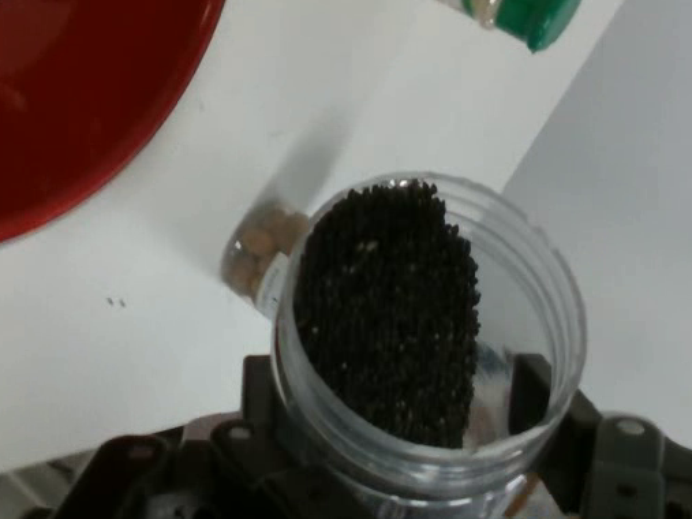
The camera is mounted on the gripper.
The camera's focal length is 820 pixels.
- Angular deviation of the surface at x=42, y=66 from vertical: 28 degrees
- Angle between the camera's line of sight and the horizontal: 21 degrees
